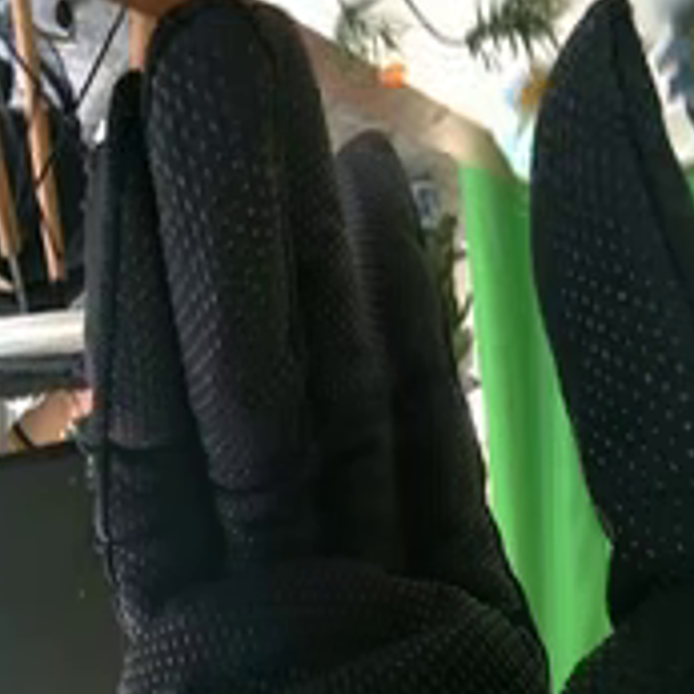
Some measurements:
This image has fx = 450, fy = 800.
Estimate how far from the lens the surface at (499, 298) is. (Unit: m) It's roughly 1.33 meters from the lens.
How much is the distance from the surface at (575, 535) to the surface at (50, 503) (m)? The distance is about 1.31 meters.
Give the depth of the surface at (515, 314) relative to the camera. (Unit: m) About 1.35 meters from the camera.
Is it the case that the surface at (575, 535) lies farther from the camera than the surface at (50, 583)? Yes.
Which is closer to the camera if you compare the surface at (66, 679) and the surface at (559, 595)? The surface at (66, 679) is closest.
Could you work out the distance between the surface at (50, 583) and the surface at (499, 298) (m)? About 1.15 meters.
